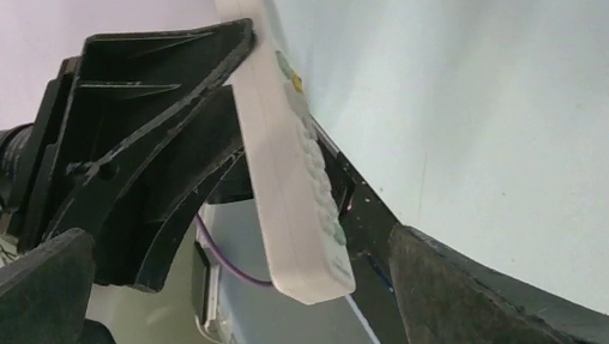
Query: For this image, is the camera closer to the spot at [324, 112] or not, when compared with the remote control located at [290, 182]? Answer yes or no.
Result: no
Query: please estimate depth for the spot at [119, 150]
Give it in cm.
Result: 19.7
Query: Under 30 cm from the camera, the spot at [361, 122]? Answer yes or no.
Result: no
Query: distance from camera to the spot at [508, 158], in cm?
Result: 36.0
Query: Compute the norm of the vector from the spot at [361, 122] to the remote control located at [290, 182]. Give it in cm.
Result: 34.7
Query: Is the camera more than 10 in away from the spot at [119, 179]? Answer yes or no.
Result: no
